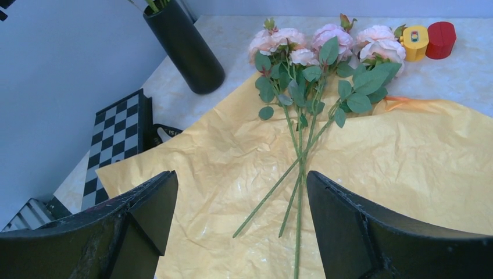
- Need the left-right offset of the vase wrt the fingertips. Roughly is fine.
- left 130 mm
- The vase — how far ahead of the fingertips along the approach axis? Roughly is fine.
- 409 mm
